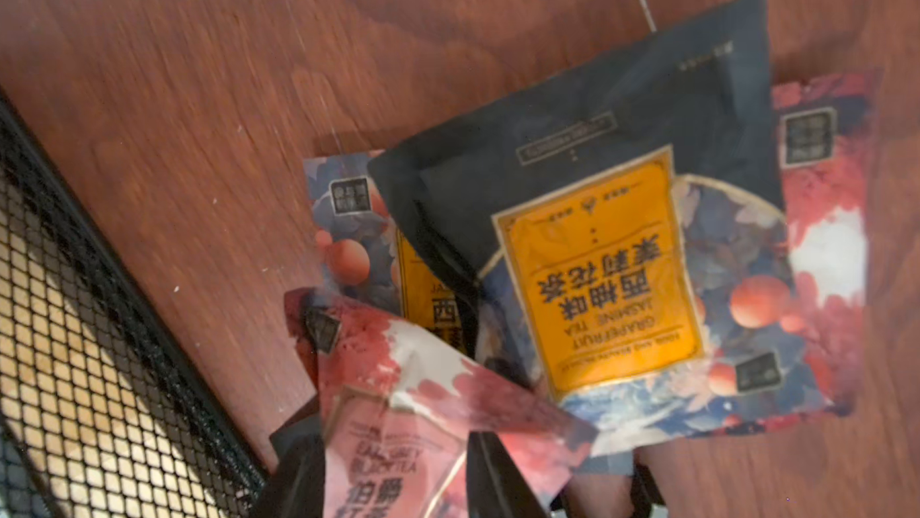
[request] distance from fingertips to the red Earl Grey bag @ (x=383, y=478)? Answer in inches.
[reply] 0.2 inches
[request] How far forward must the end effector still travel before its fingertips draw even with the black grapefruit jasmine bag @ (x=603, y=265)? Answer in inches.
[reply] 0.7 inches
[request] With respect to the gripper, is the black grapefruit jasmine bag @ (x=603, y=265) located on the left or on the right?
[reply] right
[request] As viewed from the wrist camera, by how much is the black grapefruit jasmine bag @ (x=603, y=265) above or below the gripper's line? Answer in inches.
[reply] up: 1.4 inches
